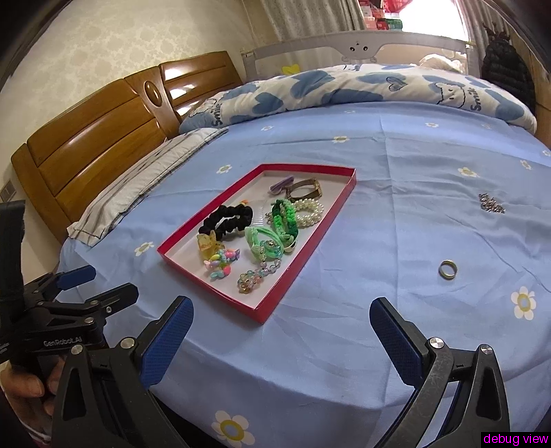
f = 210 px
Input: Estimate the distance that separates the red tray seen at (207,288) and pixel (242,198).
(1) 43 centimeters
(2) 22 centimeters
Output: (2) 22 centimeters
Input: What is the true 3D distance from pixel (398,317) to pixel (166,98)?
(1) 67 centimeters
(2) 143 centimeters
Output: (2) 143 centimeters
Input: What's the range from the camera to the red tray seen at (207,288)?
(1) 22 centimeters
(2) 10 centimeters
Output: (1) 22 centimeters
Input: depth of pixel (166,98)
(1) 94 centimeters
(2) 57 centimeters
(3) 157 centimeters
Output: (1) 94 centimeters
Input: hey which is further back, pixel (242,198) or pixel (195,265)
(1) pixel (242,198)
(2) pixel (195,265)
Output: (1) pixel (242,198)
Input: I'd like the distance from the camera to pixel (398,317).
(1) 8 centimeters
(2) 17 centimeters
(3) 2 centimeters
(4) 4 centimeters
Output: (1) 8 centimeters
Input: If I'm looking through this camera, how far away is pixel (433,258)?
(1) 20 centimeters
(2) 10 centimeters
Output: (1) 20 centimeters
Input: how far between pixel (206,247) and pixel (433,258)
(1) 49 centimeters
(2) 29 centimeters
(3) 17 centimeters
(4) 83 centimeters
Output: (2) 29 centimeters
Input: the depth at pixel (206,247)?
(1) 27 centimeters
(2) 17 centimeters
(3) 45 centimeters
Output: (1) 27 centimeters
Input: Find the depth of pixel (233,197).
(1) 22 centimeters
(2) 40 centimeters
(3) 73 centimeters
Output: (2) 40 centimeters
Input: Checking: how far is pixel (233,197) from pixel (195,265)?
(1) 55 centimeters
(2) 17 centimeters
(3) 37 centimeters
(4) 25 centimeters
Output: (2) 17 centimeters
